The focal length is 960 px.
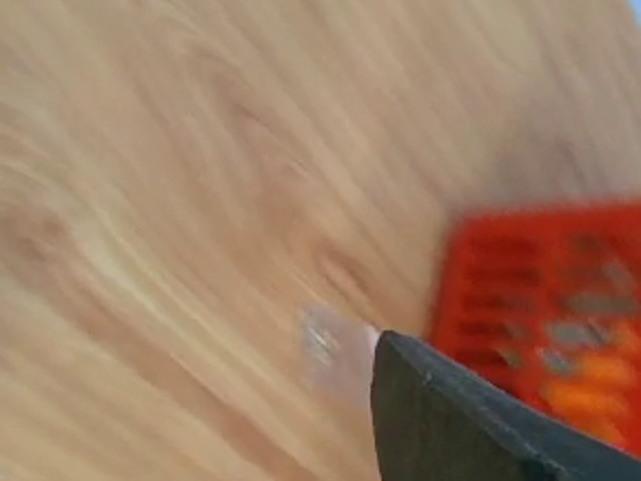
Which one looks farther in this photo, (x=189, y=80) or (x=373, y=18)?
(x=373, y=18)

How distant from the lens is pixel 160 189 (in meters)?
0.373

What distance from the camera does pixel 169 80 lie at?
14.76 inches

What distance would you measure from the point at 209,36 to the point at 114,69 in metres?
0.055

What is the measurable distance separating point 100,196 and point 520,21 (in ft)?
1.163

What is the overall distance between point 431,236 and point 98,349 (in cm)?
24.1

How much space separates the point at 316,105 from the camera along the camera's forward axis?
453 millimetres

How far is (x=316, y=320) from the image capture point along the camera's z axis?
1.509 ft

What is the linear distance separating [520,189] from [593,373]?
0.189m

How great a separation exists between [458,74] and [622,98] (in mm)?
244

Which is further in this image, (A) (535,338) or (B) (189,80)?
(A) (535,338)

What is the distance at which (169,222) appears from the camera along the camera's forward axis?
378 mm

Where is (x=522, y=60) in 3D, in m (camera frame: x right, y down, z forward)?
(0.120, -0.111, 0.623)

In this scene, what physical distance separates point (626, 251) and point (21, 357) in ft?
0.927

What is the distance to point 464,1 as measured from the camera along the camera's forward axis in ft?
1.841

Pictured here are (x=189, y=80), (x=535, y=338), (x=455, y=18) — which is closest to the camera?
(x=189, y=80)

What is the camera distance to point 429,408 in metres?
0.125

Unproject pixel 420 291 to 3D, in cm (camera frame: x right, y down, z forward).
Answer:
(5.0, 2.7, 53.4)

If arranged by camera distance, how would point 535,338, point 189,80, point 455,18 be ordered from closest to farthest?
point 189,80 < point 535,338 < point 455,18

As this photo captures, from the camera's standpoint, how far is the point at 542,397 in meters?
0.472

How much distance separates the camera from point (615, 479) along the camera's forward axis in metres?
0.100

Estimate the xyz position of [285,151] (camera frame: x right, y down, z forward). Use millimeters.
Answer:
(-17, -40, 436)
